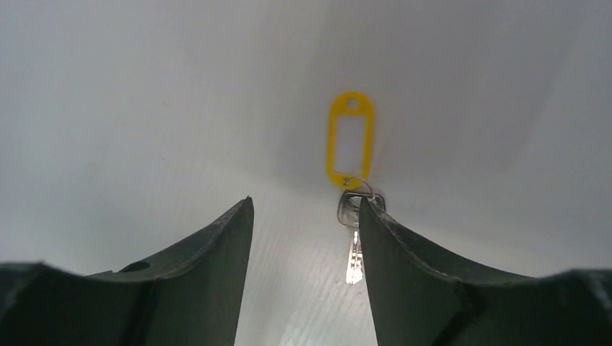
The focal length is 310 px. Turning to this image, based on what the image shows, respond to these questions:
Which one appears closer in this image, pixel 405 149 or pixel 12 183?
pixel 405 149

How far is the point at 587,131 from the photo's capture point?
0.134 m

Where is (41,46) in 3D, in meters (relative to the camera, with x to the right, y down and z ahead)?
(-0.173, -0.082, 0.200)

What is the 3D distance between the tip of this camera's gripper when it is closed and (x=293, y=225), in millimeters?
31

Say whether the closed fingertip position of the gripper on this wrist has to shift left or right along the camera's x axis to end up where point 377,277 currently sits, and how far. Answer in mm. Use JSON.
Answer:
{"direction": "right", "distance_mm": 26}

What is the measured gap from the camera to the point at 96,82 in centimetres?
19.4

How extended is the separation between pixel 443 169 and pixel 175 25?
0.164 meters

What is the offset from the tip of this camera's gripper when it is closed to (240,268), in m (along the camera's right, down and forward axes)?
(-0.025, 0.020, -0.028)

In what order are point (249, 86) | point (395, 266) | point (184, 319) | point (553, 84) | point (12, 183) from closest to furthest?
point (184, 319), point (395, 266), point (553, 84), point (249, 86), point (12, 183)

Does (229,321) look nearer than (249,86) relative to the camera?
Yes

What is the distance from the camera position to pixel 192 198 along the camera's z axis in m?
0.191

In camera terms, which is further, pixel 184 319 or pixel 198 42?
pixel 198 42

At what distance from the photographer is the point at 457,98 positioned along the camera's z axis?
0.474 ft

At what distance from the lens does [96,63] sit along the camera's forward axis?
0.191 meters

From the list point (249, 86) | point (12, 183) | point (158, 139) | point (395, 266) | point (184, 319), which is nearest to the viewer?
point (184, 319)

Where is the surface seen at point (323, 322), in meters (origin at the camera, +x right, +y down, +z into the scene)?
(0.009, 0.088, 0.183)

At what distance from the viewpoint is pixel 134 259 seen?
211 mm

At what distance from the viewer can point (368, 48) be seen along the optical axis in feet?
0.494

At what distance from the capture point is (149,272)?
6.9 cm

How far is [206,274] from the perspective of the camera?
81mm

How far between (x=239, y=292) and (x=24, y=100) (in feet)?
0.698

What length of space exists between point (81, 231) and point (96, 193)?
3.5 centimetres

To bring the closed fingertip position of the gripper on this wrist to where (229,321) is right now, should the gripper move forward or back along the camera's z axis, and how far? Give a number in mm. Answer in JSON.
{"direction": "back", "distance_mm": 44}

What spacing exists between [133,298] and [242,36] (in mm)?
150

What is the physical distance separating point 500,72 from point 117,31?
0.685 ft

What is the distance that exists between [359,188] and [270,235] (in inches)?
2.32

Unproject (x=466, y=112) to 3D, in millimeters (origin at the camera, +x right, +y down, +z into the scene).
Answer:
(74, -29, 145)
